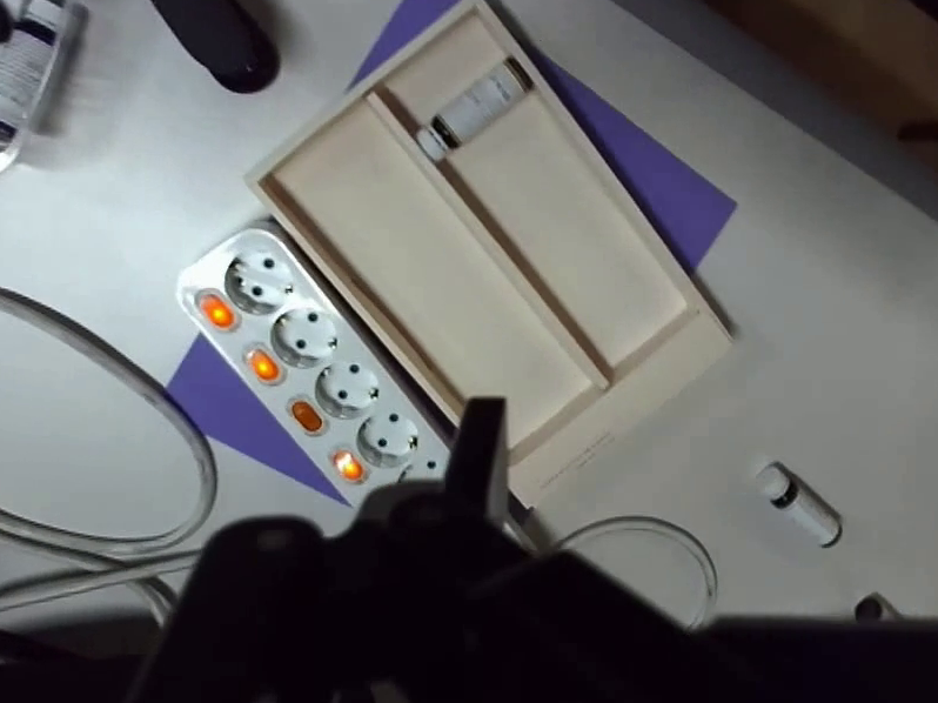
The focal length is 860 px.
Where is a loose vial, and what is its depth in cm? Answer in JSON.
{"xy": [799, 507], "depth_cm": 67.1}
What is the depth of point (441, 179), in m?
0.550
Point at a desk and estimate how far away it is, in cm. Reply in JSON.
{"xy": [824, 334], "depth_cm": 65.4}
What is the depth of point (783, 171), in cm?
61.2
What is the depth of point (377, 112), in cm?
53.5
